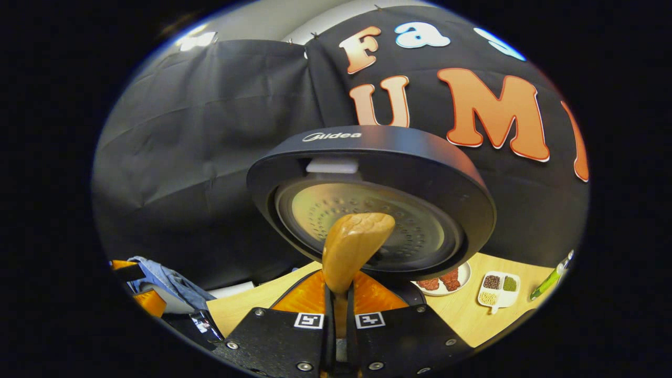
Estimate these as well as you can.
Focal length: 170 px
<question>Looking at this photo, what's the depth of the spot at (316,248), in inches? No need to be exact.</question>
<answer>8</answer>
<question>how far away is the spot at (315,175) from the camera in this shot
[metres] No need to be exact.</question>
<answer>0.09</answer>
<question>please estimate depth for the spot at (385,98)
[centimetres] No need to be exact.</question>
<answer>54</answer>
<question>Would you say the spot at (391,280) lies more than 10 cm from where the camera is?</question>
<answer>Yep.</answer>
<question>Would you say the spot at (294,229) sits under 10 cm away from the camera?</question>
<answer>Nope.</answer>
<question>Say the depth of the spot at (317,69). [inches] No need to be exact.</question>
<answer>26</answer>
